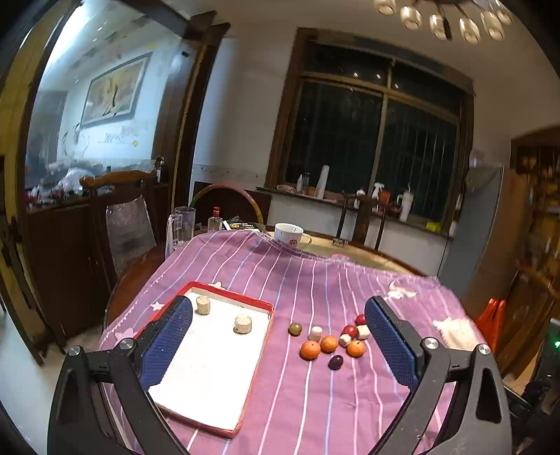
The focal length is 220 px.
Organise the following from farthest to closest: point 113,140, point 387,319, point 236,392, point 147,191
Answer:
point 113,140 > point 147,191 > point 236,392 > point 387,319

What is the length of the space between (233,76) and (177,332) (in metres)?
2.215

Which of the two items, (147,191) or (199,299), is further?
(147,191)

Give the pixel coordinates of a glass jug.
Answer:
(182,228)

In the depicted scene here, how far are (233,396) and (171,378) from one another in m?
0.098

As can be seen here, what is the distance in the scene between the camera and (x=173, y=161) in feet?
4.883

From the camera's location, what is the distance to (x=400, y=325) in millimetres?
76

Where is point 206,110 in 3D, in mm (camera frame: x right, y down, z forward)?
(-702, -1208, 1750)

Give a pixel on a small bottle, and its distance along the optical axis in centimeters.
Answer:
(214, 221), 84.8 centimeters

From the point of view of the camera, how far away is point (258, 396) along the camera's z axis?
25.2 cm

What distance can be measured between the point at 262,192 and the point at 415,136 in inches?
60.56

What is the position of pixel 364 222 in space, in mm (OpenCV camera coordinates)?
(693, -103, 1641)

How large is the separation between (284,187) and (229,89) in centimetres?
110.3

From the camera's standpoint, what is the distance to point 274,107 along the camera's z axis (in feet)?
5.457

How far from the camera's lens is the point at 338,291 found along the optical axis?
58.2cm

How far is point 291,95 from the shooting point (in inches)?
63.11

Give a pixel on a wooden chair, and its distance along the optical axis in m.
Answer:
(123, 210), 0.634 m

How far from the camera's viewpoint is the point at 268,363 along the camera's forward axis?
0.318 m

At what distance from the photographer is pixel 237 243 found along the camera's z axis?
674mm

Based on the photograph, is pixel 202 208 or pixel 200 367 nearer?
pixel 200 367

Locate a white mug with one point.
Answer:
[288, 235]

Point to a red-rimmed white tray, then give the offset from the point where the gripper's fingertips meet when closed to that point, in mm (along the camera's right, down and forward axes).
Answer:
(261, 345), offset (-32, 166, 225)
